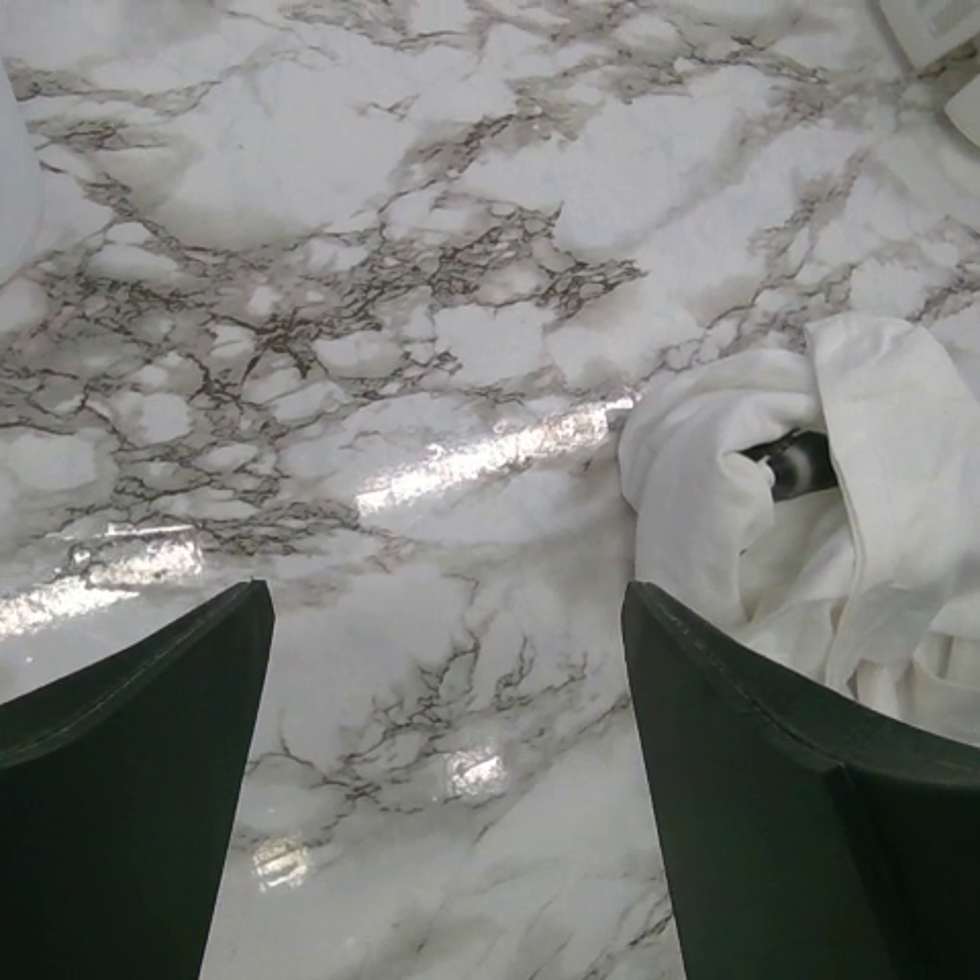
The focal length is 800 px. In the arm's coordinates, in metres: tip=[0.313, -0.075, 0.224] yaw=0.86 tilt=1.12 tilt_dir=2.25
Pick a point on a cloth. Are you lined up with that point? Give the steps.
Cloth: pixel (921, 586)
Going straight down, the gripper lands at: (296, 641)
Error right in the picture ≈ 0.258 m
Error up in the picture ≈ 0.023 m
Picture right, in the arm's axes = (cos(yaw), sin(yaw)) = (cos(0.86), sin(0.86)) = (0.652, 0.758)
Picture up, in the arm's axes = (-sin(yaw), cos(yaw)) = (-0.758, 0.652)
Move = error right × picture right + error up × picture up = 0.258 × (0.652, 0.758) + 0.023 × (-0.758, 0.652) = (0.151, 0.211) m
Target = tip + move = (0.313, -0.075) + (0.151, 0.211) = (0.464, 0.136) m
Distance to move = √(0.151² + 0.211²) = 0.259 m
Lined up (within 0.02 m)? 0.259 ≥ 0.02, so no
